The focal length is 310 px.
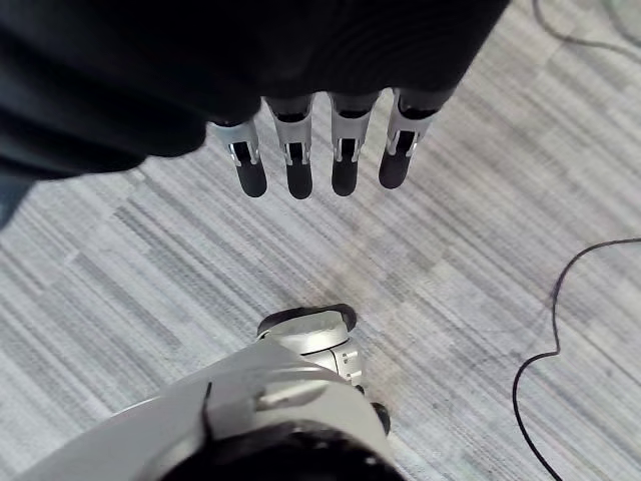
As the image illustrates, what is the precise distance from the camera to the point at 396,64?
0.071m

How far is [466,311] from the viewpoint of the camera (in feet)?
1.915

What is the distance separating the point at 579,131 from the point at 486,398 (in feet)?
1.742

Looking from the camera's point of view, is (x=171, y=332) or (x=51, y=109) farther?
(x=171, y=332)

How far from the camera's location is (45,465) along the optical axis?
0.140 m

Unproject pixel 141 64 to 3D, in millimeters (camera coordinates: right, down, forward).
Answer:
(-37, -43, 71)

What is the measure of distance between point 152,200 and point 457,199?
1.877 feet

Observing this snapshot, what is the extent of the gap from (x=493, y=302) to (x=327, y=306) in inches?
12.08

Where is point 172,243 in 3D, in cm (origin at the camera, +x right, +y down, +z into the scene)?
(-24.9, -2.3, 59.5)

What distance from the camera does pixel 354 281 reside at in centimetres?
59.3

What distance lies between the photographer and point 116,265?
595mm

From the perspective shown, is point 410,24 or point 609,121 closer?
point 410,24

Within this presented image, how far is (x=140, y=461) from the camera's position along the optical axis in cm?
11.0

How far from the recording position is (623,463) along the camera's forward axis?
1.851 ft

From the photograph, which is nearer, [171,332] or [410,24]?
[410,24]

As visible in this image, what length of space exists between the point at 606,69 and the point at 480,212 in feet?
1.267

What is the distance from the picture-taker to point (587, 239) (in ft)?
1.925

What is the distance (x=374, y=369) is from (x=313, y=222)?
29.3 cm

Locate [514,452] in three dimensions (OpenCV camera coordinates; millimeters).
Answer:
(376, 356, 571)

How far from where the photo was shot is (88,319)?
23.34 inches

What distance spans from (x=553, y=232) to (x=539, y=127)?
201mm
